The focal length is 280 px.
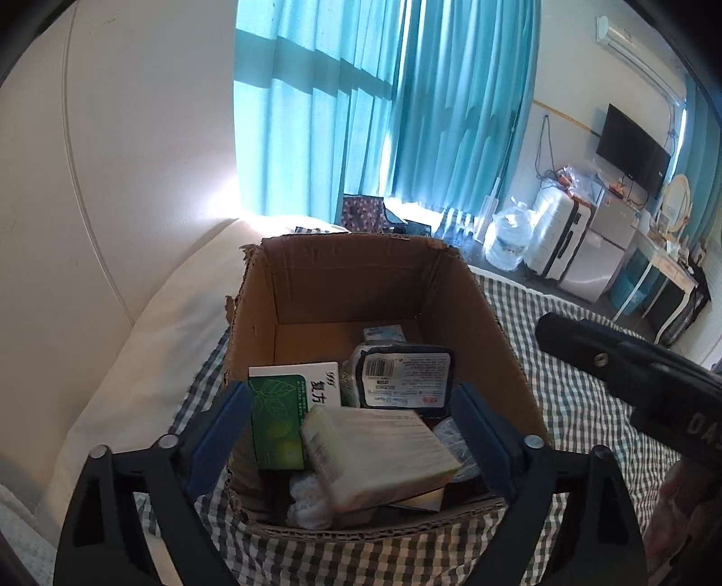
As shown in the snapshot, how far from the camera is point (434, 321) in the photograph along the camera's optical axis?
33.3 centimetres

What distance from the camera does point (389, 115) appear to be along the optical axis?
1506 mm

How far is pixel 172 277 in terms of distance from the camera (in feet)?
1.330

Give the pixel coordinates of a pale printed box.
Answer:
[379, 451]

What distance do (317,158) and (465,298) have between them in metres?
0.862

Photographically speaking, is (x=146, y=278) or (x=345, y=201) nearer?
(x=146, y=278)

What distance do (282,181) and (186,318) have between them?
616 millimetres

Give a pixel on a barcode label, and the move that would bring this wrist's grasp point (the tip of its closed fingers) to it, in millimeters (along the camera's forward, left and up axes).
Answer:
(406,377), offset (155, -60, -38)

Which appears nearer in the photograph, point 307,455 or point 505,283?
point 307,455

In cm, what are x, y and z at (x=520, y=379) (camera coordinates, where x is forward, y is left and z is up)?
(19.1, -13.8, -5.7)

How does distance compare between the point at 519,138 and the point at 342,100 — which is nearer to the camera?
the point at 342,100

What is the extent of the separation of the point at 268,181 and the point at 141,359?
0.655 metres

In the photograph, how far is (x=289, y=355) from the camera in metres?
0.338

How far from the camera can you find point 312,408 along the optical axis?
18.5cm

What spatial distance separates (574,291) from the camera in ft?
4.828

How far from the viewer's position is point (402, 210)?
1.895 m

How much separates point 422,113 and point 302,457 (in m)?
2.024

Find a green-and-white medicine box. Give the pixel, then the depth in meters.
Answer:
[280, 415], 0.199 meters

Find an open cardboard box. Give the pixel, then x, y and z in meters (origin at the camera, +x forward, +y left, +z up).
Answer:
(343,289), at (0.332, 0.008, 0.024)

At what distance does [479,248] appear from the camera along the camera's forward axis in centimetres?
174.6

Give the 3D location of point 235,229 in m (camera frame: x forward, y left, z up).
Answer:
(0.502, 0.227, 0.157)
